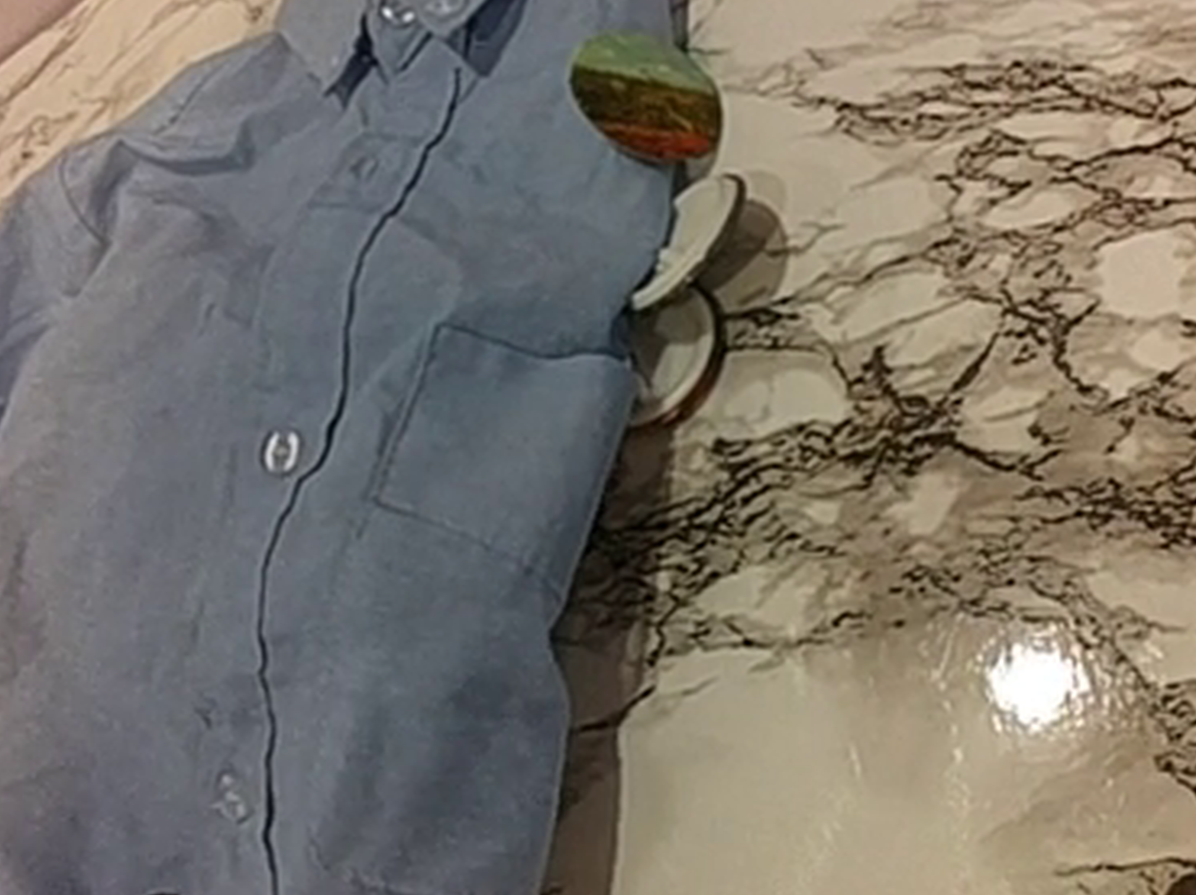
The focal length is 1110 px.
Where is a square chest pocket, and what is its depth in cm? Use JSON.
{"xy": [509, 434], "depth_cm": 23.8}
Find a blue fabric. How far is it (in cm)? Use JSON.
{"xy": [244, 437], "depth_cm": 26.9}
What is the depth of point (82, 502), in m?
0.296
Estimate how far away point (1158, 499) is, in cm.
20.1
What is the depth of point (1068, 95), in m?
0.244
